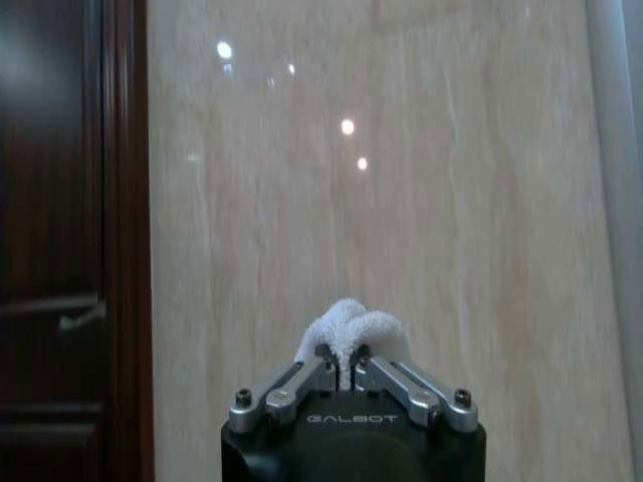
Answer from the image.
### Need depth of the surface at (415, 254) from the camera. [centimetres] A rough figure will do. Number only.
33

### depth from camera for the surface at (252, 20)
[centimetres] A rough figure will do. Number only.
39

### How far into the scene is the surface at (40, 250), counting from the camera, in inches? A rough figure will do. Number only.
23

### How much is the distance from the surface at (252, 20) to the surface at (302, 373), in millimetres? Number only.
352

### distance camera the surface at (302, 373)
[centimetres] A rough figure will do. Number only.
16

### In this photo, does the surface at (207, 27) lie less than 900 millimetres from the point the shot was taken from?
Yes

